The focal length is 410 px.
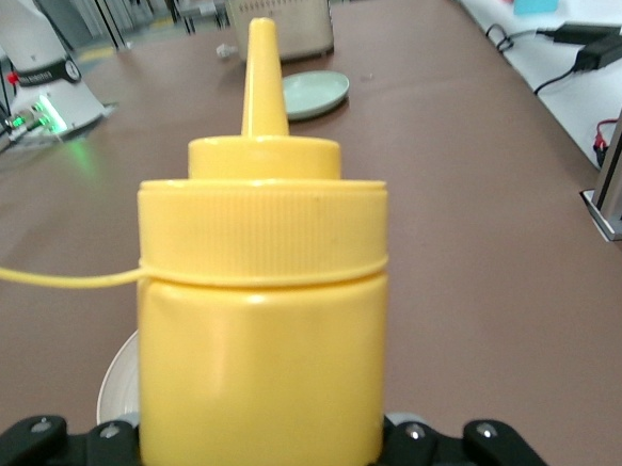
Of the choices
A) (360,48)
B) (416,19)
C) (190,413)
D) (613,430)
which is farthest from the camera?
(416,19)

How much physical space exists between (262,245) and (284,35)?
3.498 feet

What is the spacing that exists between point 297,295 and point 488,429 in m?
0.068

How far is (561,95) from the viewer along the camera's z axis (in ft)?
2.295

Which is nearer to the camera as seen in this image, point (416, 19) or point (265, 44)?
point (265, 44)

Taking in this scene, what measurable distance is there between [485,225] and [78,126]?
3.021 ft

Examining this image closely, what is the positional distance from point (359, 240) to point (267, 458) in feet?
0.151

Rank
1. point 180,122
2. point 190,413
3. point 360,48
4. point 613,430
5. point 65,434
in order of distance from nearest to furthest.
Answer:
point 190,413, point 65,434, point 613,430, point 180,122, point 360,48

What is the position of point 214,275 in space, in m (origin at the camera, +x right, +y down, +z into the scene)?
(-0.018, 0.008, 0.076)

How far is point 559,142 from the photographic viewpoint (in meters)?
0.594

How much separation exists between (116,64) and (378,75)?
38.18 inches

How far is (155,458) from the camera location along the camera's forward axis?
0.088 meters

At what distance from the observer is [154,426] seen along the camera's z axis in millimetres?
87

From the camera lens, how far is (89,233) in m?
0.638

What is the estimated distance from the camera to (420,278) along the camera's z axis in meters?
0.450

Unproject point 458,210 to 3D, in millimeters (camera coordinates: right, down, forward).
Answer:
(186, -28, 522)

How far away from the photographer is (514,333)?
14.99 inches

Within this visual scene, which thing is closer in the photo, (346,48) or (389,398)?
(389,398)

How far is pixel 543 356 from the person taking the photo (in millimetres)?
358

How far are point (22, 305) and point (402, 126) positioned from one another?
62.9cm

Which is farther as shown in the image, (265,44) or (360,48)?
(360,48)

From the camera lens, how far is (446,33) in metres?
1.025

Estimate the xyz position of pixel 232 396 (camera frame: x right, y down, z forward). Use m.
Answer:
(-0.015, 0.031, 0.077)
